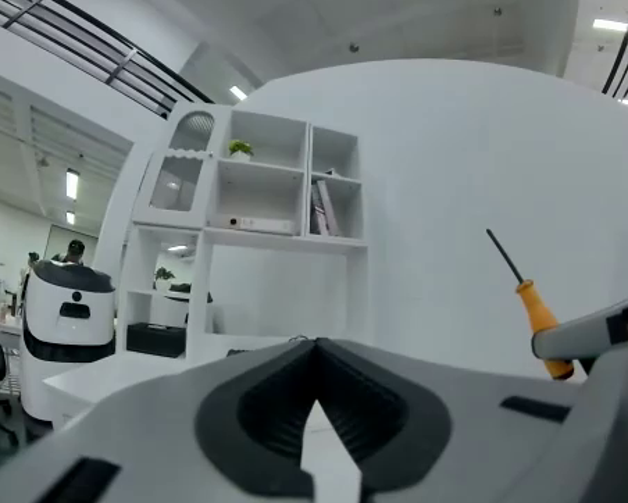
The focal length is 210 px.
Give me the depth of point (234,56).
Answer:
106.9 in
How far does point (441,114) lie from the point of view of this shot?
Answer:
42.6 in
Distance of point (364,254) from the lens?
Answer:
37.3 in
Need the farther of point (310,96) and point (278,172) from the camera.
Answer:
point (310,96)
